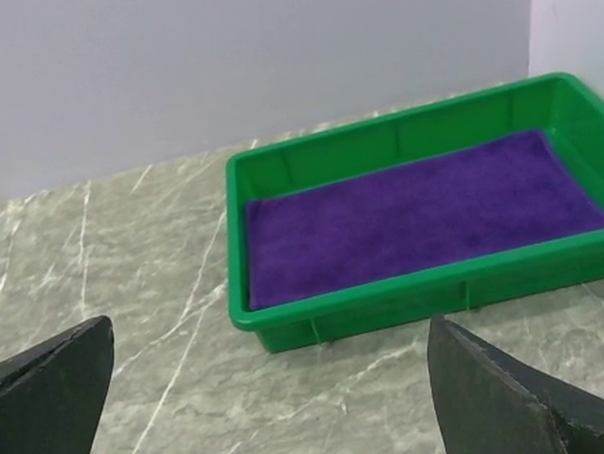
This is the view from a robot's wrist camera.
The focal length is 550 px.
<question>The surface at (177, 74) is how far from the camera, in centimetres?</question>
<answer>That's 68.4 centimetres.</answer>
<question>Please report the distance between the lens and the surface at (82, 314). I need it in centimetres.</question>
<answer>Close to 55.8 centimetres.</answer>
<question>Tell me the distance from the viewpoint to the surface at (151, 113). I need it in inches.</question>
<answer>28.1 inches or so.</answer>
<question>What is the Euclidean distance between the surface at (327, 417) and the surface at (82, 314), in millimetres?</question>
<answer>~295 millimetres</answer>
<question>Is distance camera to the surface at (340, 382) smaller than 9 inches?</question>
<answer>no</answer>
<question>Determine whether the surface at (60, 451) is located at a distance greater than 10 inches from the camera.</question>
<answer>no</answer>
